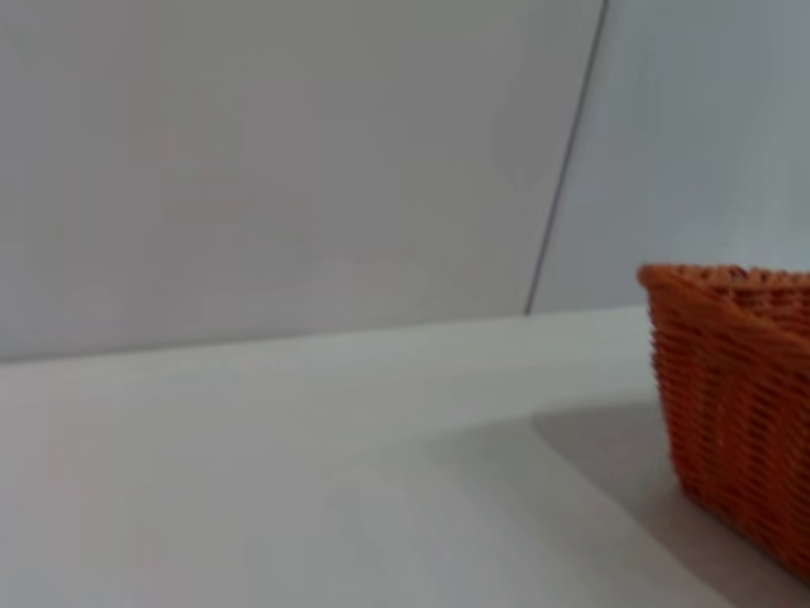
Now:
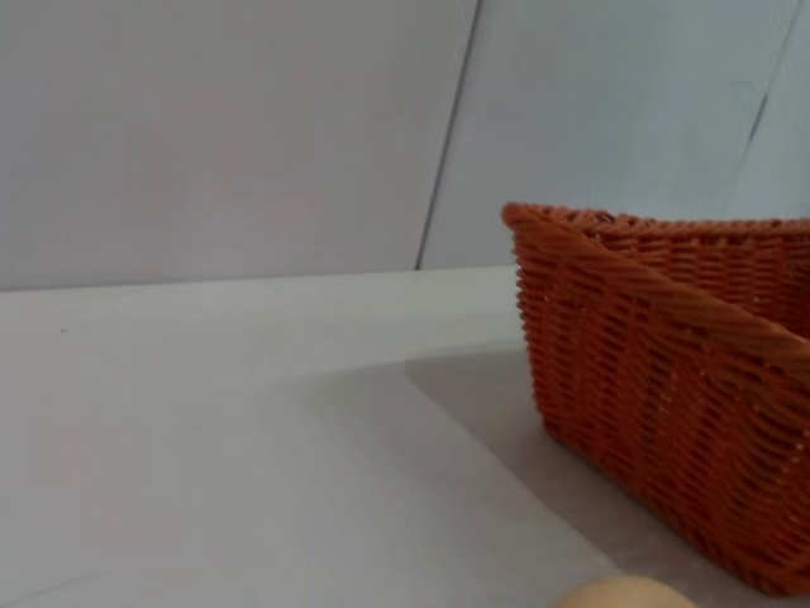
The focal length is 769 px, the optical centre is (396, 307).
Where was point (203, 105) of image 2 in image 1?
[330, 173]
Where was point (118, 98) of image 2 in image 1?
[254, 172]
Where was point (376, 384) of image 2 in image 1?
[504, 442]
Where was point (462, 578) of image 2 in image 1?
out of view
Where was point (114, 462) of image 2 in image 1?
[271, 530]
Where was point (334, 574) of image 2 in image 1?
out of view
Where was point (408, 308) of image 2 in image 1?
[524, 358]
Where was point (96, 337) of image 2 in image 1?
[237, 399]
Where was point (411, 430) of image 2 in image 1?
[546, 492]
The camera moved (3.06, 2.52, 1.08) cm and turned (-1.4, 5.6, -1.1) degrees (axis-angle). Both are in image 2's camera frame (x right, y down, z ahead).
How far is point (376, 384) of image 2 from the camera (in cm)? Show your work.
Match in image 1: (504, 442)
Lens distortion: small
With the camera's turn undone = (504, 442) rotated by (1.4, -5.6, 1.1) degrees = (425, 423)
Shift in x = 425 − 376 = 49 px
Pixels from centre = 425 − 396 = 29 px
Depth = (focal length × move right − pixels from centre × move ahead) / shift = (769 × 3.06 − 29 × 1.08) / 49 = (2353.14 − 31.32) / 49 = 2321.82 / 49 = 47.4 cm
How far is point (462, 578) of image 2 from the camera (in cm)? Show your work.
Match in image 1: out of view, so can't triangulate
Estimated depth ≈ 32.4 cm
